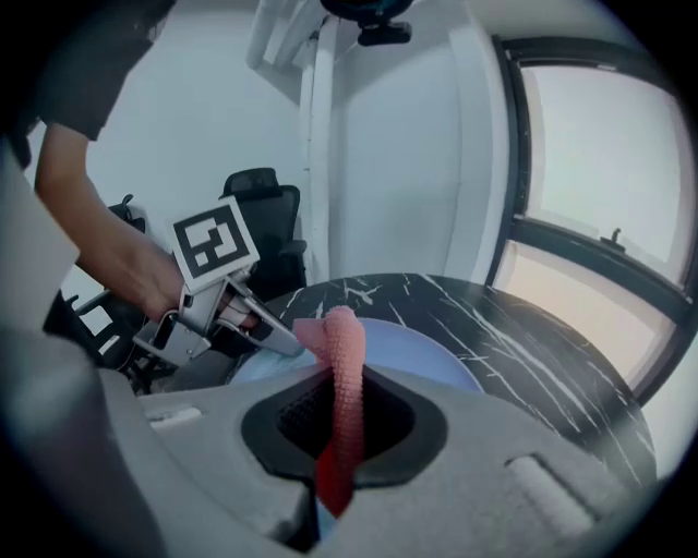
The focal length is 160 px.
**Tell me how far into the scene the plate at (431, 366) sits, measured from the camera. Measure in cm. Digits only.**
18.1

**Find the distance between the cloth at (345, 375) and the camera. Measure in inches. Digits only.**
3.2

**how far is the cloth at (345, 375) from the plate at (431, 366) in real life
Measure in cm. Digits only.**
15.8

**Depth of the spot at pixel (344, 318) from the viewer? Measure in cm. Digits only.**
9.8

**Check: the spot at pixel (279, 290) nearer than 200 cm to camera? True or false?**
true

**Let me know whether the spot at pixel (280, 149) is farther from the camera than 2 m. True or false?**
false

